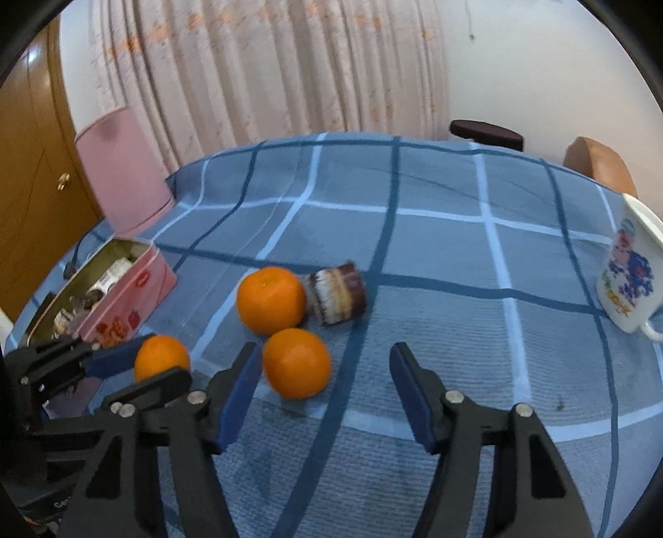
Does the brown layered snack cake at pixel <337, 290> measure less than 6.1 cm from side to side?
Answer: yes
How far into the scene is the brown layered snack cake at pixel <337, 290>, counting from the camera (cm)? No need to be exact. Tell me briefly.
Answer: 15 cm or so.
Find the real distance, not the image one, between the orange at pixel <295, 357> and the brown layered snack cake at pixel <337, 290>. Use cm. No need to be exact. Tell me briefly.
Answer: Roughly 5 cm.
